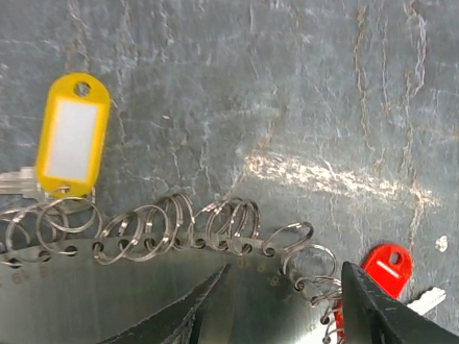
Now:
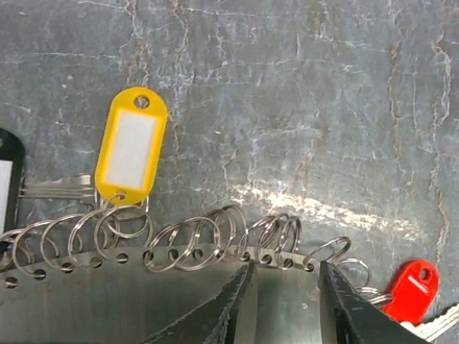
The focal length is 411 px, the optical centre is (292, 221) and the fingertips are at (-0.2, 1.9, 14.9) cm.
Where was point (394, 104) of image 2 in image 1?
[361, 76]
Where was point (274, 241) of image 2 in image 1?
[231, 228]
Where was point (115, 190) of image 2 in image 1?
[58, 183]
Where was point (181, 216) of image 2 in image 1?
[130, 207]
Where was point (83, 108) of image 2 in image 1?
[21, 99]
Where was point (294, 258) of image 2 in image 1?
[253, 243]
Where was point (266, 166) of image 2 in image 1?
[220, 150]
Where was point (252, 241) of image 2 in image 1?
[201, 226]
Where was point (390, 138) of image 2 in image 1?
[357, 113]
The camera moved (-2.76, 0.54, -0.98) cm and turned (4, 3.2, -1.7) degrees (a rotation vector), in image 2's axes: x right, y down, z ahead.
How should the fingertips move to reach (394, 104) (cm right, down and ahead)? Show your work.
Same point in image 1: (361, 76)
Lens distortion: small
Corrected for the turn = (361, 76) rotated by (-4, -3.2, 1.7) degrees = (340, 110)
Parallax in x = 340 - 394 = -54 px
Pixels from centre = 340 - 292 = 48 px
Depth = (focal length * move right - pixels from centre * move ahead) / parallax = (411 * (-2.76) - 48 * (-0.98)) / (-54) = (-1134.36 - (-47.04)) / (-54) = -1087.32 / (-54) = 20.1 cm
Right of the camera = (x - centre x) * depth / focal length = (394 - 292) * 20.1 / 411 = 5.0 cm
Down from the camera = (y - centre y) * depth / focal length = (104 - 221) * 20.1 / 411 = -5.7 cm
Offset = (right, down, depth) - fingertips = (5.0, -5.7, 20.1) - (-0.2, 1.9, 14.9) = (5.2, -7.6, 5.2) cm
Is that point where the fingertips would close? no
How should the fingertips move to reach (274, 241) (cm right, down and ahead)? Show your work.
Same point in image 1: (231, 228)
Lens distortion: small
Corrected for the turn = (231, 228) rotated by (-4, -3.2, 1.7) degrees = (206, 255)
Parallax in x = 206 - 274 = -68 px
Pixels from centre = 206 - 292 = -86 px
Depth = (focal length * move right - pixels from centre * move ahead) / parallax = (411 * (-2.76) - (-86) * (-0.98)) / (-68) = (-1134.36 - 84.28) / (-68) = -1218.64 / (-68) = 17.9 cm
Right of the camera = (x - centre x) * depth / focal length = (274 - 292) * 17.9 / 411 = -0.8 cm
Down from the camera = (y - centre y) * depth / focal length = (241 - 221) * 17.9 / 411 = 0.9 cm
Offset = (right, down, depth) - fingertips = (-0.8, 0.9, 17.9) - (-0.2, 1.9, 14.9) = (-0.6, -1.0, 3.0) cm
Is that point where the fingertips would close? no
